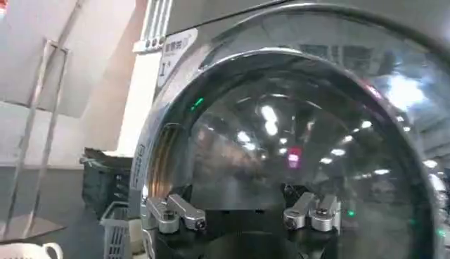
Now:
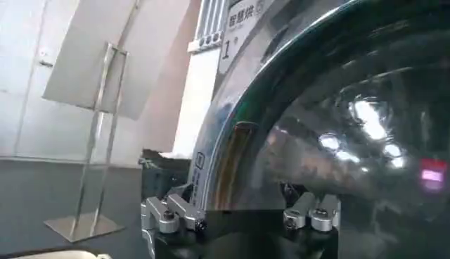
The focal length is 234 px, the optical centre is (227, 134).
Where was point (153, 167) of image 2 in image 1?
[96, 165]
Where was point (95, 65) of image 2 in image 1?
[31, 62]
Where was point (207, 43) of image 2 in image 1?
[153, 46]
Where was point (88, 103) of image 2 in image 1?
[23, 99]
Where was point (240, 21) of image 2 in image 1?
[173, 50]
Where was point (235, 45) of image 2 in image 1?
[169, 67]
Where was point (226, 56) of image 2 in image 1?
[162, 74]
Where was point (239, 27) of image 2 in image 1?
[172, 54]
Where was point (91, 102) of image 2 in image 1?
[26, 99]
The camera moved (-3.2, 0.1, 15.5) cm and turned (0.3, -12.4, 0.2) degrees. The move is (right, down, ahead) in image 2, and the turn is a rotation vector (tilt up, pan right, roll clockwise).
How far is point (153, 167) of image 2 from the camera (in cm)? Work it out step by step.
Match in image 1: (96, 165)
Lens distortion: small
Without the rotation = (96, 165) rotated by (-0.3, 12.4, -0.2) degrees = (156, 164)
Shift in x = 156 - 153 = 3 px, too small to triangulate
Depth ~ 154.5 cm
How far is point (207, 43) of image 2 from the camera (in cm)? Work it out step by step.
Match in image 1: (153, 46)
Lens distortion: small
Without the rotation = (153, 46) rotated by (-0.3, 12.4, -0.2) degrees = (206, 51)
Shift in y = 51 - 43 = 8 px, too small to triangulate
Depth ~ 188.8 cm
